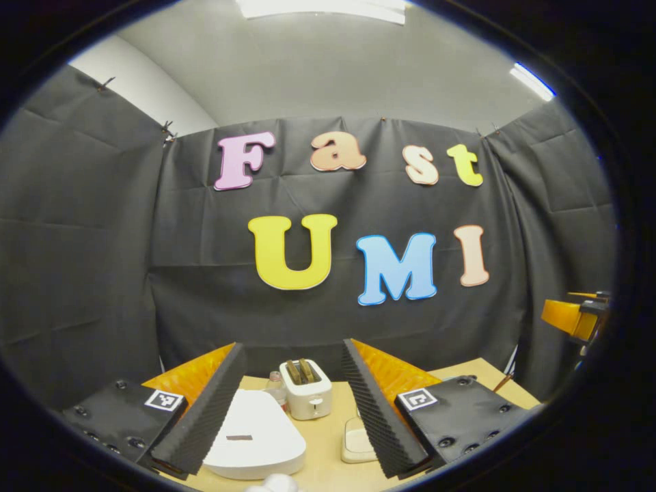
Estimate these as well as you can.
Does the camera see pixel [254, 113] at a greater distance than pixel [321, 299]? Yes
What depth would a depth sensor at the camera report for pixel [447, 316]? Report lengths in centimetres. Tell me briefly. Looks like 84.9 cm.
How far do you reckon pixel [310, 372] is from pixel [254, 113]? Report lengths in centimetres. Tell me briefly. approx 281.4 cm
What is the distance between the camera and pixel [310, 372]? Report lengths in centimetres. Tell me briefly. Somewhere near 60.0 cm.
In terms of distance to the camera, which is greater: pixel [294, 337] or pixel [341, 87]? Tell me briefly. Pixel [341, 87] is deeper.
